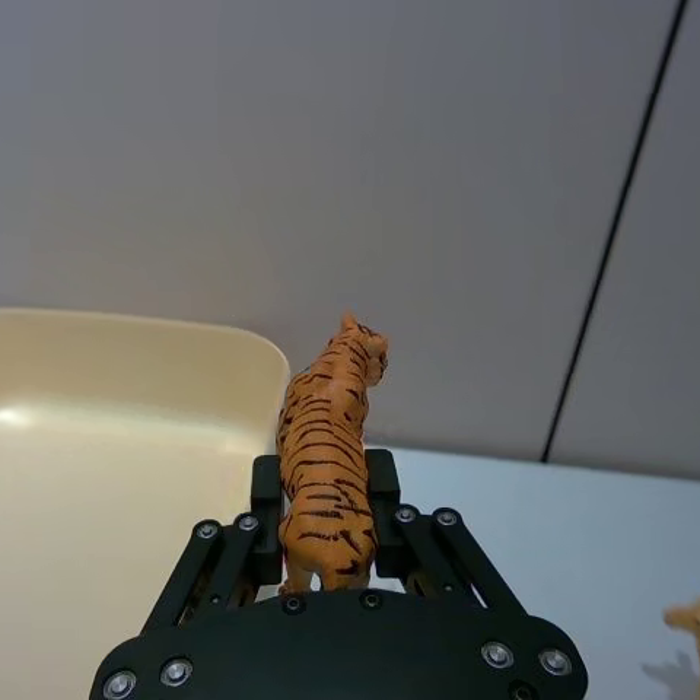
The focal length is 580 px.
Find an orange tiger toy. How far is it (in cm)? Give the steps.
Position in the image: (333, 425)
Edges: (277, 451), (365, 456)
Apparent size = √((365 - 277)² + (456 - 451)²) = 88 px
True size ≈ 2.5 cm
Distance from the camera = focal length × true size / apparent size = 580 × 2.5 / 88 = 16.5 cm
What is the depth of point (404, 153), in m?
0.295
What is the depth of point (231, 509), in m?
0.343
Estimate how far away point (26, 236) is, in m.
0.364
